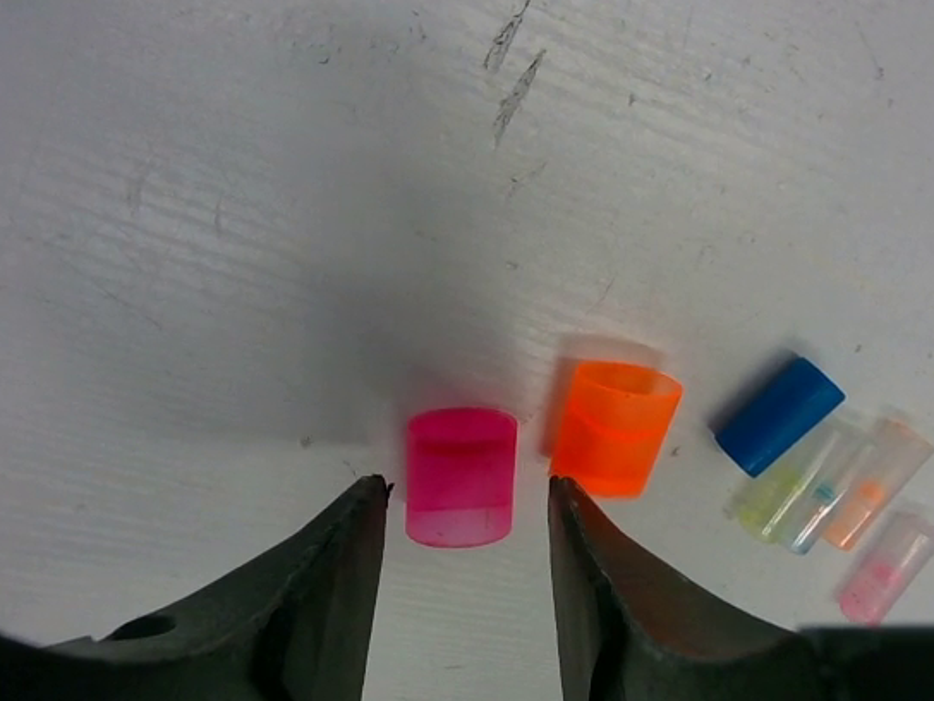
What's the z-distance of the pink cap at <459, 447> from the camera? About 6.1 in
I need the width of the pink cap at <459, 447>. About 1.0 in
